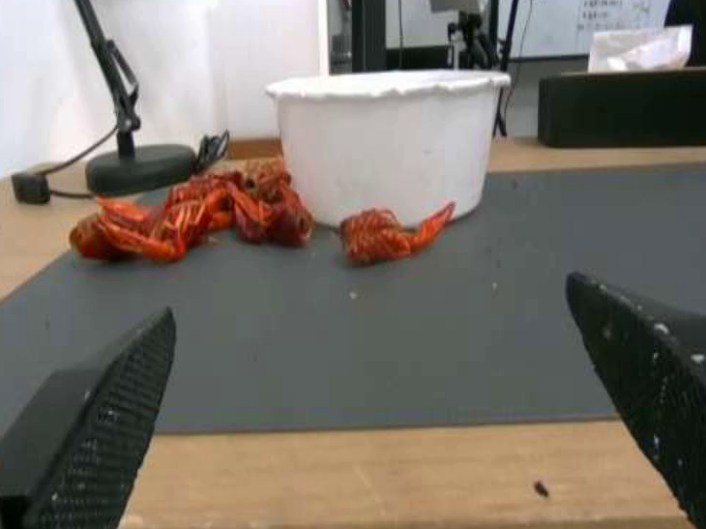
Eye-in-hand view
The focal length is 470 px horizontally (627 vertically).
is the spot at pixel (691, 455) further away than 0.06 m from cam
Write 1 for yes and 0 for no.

1

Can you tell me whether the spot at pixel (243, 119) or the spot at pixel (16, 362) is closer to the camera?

The spot at pixel (16, 362) is closer.

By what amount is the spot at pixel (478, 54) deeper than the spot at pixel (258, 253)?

1.54 m, approximately.

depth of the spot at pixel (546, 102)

The depth is 0.69 m.

